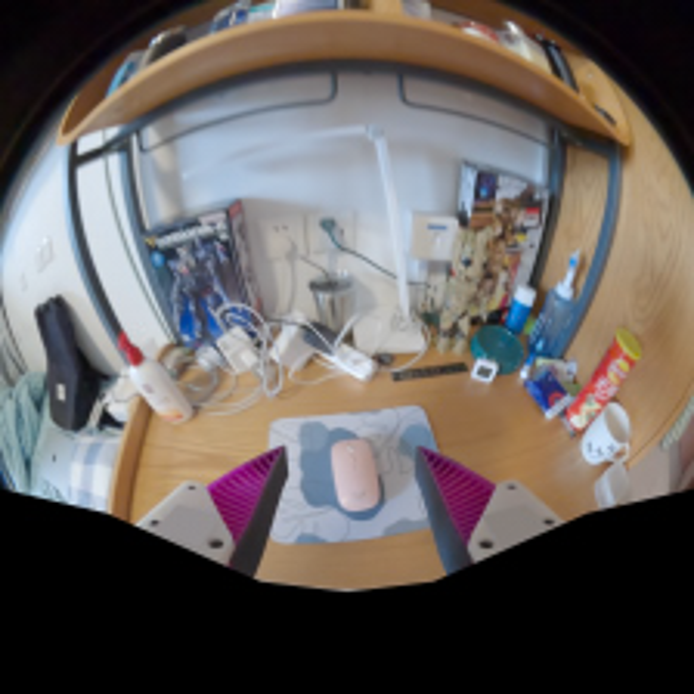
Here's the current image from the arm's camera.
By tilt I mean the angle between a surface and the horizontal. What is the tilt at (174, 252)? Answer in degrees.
90

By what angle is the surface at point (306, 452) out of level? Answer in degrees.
1

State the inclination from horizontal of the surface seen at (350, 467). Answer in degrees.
2

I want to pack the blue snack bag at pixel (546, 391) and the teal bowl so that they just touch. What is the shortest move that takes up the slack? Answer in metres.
0.038

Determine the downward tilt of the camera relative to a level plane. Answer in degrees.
44

